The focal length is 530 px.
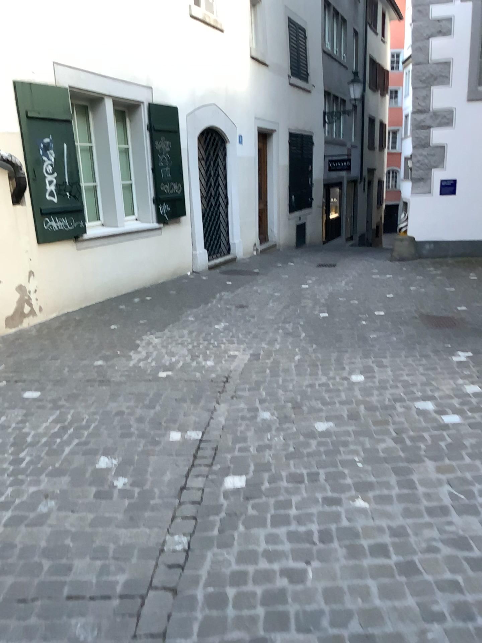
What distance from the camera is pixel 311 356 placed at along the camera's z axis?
4367mm

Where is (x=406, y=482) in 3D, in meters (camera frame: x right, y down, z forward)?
(0.76, 0.76, 2.42)

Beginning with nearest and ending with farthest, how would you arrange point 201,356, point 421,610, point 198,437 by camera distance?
point 421,610, point 198,437, point 201,356

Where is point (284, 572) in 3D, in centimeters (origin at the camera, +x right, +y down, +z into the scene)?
(16, 93, 192)

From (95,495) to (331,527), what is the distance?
3.66 feet

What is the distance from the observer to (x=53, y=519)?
233cm

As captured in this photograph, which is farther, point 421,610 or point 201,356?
point 201,356

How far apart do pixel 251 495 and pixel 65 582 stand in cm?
88

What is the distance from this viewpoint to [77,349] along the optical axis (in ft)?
15.7

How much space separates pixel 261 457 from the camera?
2.81 meters

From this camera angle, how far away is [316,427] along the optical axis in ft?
10.1

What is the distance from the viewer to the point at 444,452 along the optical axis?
2.66m

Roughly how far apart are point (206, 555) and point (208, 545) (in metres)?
0.06

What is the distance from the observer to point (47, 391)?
3.82 metres

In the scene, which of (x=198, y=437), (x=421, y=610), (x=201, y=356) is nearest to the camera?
(x=421, y=610)

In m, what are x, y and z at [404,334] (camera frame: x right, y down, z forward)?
(1.47, 0.18, 4.78)

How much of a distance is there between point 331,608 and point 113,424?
1.91 metres

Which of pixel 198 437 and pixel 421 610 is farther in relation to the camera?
pixel 198 437

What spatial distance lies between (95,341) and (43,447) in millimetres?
2068

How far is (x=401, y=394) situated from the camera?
3424mm

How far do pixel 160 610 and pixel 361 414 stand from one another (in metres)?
1.75

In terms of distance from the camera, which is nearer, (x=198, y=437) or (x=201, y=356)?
(x=198, y=437)

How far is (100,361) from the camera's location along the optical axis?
14.6 feet
